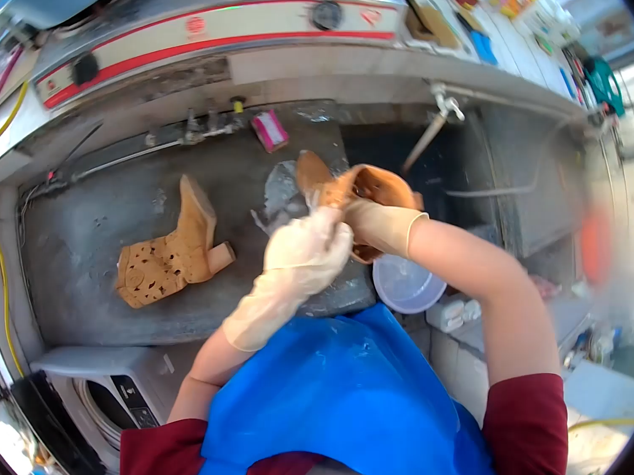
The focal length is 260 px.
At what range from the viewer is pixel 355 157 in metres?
1.403

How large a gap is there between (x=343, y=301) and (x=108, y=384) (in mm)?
679

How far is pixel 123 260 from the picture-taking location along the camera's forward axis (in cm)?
56.5

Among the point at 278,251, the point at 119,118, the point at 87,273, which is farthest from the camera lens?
the point at 87,273

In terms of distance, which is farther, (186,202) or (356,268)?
(356,268)

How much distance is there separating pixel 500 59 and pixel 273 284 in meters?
0.787

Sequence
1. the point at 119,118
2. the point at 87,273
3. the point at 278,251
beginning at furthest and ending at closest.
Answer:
the point at 87,273, the point at 119,118, the point at 278,251

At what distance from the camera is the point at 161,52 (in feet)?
0.911

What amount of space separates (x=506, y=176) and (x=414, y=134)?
434mm

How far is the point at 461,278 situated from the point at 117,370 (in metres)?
0.748

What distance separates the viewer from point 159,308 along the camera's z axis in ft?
1.950

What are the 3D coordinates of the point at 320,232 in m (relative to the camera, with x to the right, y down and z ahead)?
(0.004, -0.005, 0.272)

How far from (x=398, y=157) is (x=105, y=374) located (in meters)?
1.407

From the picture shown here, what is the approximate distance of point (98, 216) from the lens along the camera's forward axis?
1.882 ft

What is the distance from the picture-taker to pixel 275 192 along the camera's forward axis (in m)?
0.661

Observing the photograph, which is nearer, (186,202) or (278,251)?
(278,251)

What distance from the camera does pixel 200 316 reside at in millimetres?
629

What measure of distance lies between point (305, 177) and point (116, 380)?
0.727m

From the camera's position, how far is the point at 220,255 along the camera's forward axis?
1.895 ft

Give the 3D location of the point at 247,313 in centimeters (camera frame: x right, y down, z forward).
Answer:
(-8.1, 9.1, 29.3)

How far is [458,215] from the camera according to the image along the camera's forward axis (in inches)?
41.91

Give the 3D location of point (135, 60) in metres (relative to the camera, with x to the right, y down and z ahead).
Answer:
(-0.287, -0.286, 0.267)
